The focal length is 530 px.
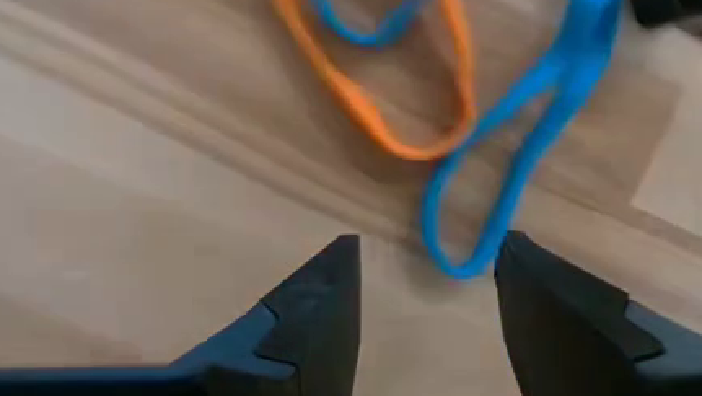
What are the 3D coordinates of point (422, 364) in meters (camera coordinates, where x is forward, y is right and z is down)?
(0.136, 0.018, 0.042)

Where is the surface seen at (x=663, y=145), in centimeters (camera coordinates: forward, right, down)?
(12.8, 8.0, -1.3)

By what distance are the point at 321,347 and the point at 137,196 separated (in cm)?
7.9

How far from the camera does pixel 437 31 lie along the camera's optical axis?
0.396 feet

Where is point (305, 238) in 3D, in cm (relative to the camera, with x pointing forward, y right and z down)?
(12.9, -1.1, 1.0)

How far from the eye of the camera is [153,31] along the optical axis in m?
0.121

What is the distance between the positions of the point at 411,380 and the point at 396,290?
0.078 ft

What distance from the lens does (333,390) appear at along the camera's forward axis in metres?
0.075

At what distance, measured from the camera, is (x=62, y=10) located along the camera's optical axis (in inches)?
4.69

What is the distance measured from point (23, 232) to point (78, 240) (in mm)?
12

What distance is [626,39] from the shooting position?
0.406ft

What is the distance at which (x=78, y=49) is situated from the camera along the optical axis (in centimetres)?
12.1

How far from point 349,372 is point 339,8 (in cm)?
7.9

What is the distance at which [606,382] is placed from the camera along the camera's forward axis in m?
0.063

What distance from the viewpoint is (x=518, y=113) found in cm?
12.6

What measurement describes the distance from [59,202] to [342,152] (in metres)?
0.066

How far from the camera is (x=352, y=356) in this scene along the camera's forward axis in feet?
0.295

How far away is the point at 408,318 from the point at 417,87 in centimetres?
5.7
